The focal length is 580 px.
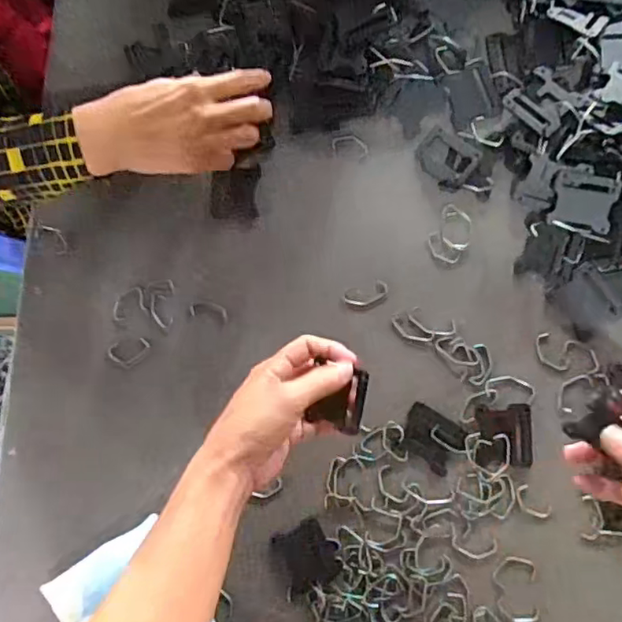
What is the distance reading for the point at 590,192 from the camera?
46.5 centimetres

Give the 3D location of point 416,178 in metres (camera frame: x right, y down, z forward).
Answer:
(0.092, -0.116, 0.505)

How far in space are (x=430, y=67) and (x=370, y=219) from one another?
0.142m

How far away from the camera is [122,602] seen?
30.3 centimetres

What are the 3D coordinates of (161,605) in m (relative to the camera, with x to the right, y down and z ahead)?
(-0.080, 0.158, 0.309)

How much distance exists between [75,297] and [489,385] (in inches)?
14.99

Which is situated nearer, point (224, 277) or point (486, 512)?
point (486, 512)

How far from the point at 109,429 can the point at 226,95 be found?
1.017ft

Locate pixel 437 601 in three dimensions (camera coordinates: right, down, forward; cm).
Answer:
(10.2, 23.5, 46.6)

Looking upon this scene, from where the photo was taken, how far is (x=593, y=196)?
46.5 centimetres

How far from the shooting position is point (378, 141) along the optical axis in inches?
20.16

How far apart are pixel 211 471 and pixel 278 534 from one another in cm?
16.8

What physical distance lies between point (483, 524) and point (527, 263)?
218 millimetres

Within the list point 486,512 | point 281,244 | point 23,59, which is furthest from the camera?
point 23,59

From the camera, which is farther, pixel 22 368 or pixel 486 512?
pixel 22 368

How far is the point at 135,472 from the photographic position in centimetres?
51.6

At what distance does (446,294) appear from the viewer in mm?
487

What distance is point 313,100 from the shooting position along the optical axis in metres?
0.516

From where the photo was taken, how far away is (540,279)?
0.479 metres

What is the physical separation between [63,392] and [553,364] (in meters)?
0.433

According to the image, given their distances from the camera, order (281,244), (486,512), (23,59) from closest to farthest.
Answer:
(486,512)
(281,244)
(23,59)

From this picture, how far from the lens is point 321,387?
1.281 ft
